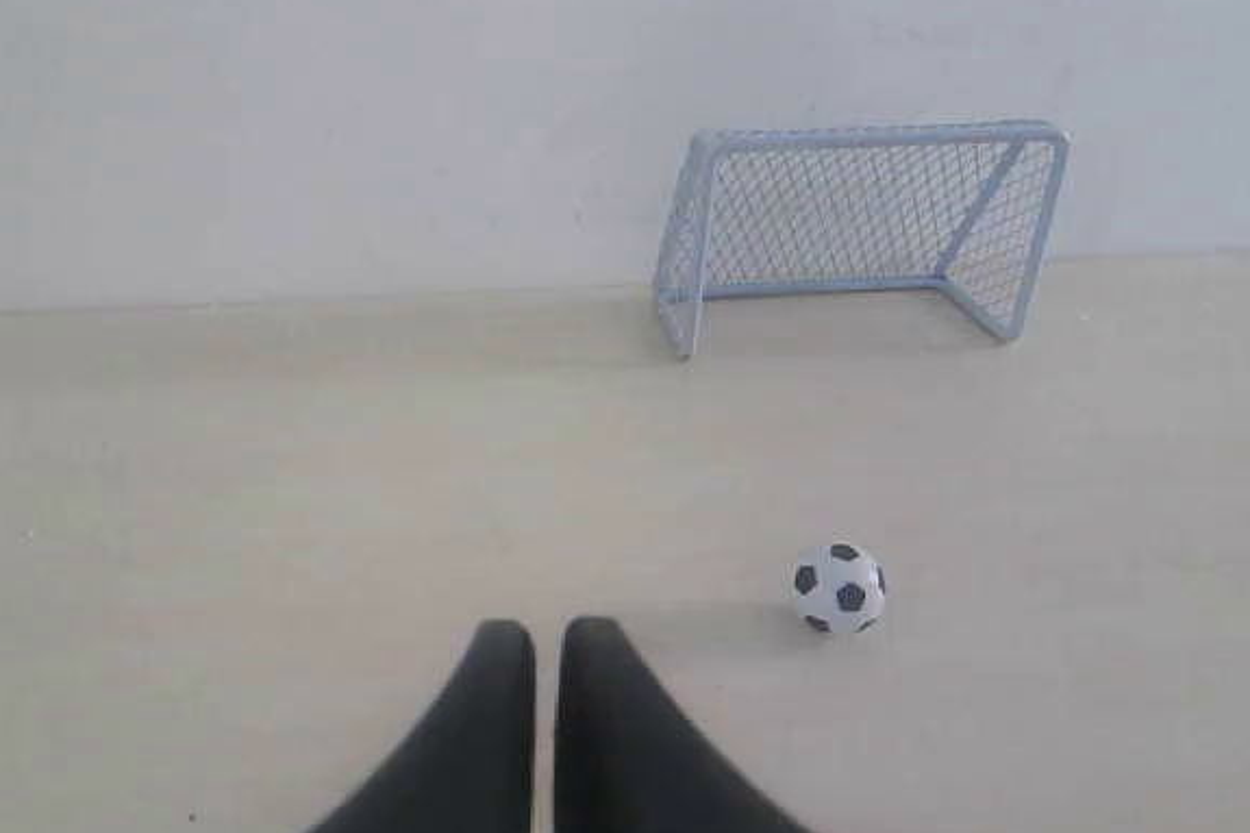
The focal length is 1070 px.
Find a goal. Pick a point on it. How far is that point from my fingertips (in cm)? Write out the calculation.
Where the fingertips would meet: pixel (565, 748), depth ≈ 12.0 cm
Goal: pixel (861, 227), depth ≈ 68.8 cm
Forward = object depth − fingertip depth = 68.8 − 12.0 = 56.8 cm
Right of the fingertips ≈ 19.8 cm
Down from the fingertips ≈ -18.3 cm
Straight-line distance = √(forward² + right² + down²) = √(56.8² + 19.8² + (-18.3)²) = 62.9 cm
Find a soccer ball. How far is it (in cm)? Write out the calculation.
Pixel: (840, 588)
Opposite edges: (794, 588), (888, 588)
Size in the image = 888 − 794 = 94 px
Physical size ≈ 3.3 cm
Distance from the camera = focal length × physical size ÷ size in the image = 1070 × 3.3 ÷ 94 = 37.6 cm
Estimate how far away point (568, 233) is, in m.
0.680
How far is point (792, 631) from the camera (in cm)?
40.9
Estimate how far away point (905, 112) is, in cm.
67.3
